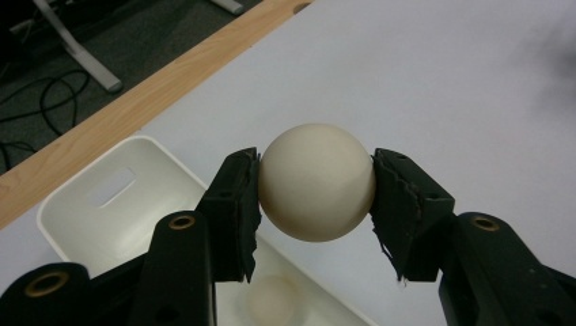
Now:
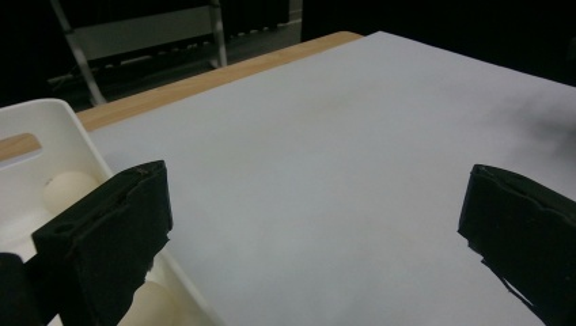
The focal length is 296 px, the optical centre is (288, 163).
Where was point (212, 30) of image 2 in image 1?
out of view
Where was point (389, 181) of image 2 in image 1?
[428, 145]
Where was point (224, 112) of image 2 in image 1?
[258, 87]
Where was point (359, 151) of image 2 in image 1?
[396, 116]
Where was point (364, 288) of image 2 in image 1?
hidden
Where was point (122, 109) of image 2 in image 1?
[152, 93]
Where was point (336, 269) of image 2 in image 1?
hidden
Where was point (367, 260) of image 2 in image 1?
hidden
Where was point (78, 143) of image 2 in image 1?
[166, 167]
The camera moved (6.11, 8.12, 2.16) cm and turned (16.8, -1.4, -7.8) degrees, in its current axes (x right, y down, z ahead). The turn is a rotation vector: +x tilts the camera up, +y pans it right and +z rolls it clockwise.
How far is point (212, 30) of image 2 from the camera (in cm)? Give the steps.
In image 1: out of view, so can't triangulate
Depth ≈ 184.3 cm
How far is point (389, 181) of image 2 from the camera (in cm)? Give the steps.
In image 1: (428, 145)
Lens distortion: small
Corrected for the turn = (428, 145) rotated by (-16.8, 1.4, 7.8) degrees = (437, 254)
Disparity in y = 254 - 181 = 73 px
Pixels from centre = 254 - 163 = 91 px
Depth = (focal length · move down - pixels from centre · move ahead) / disparity = (296 · 8.12 - 91 · 2.16) / 73 = (2403.52 - 196.56) / 73 = 2206.96 / 73 = 30.2 cm
